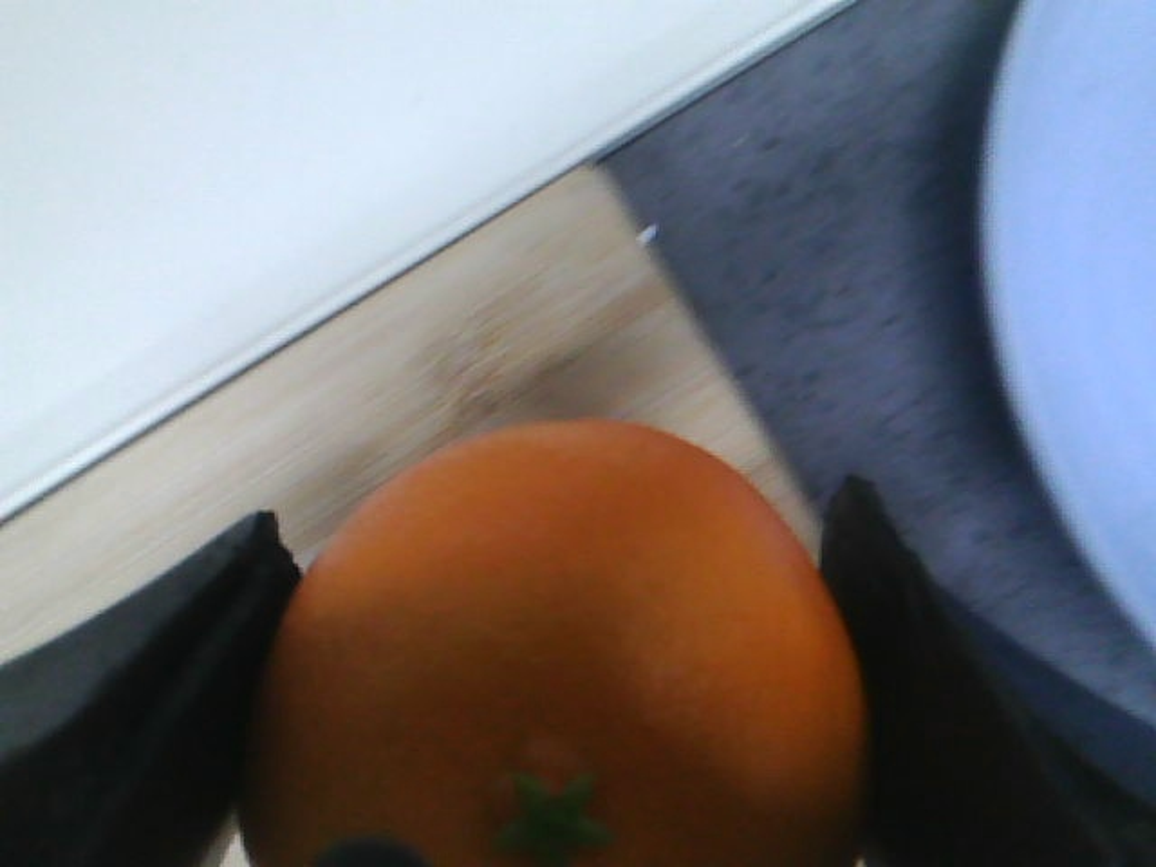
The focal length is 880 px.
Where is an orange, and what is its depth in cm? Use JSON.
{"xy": [568, 605], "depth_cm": 8.2}
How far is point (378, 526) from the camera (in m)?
0.094
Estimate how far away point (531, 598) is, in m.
0.082
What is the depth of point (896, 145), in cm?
19.7
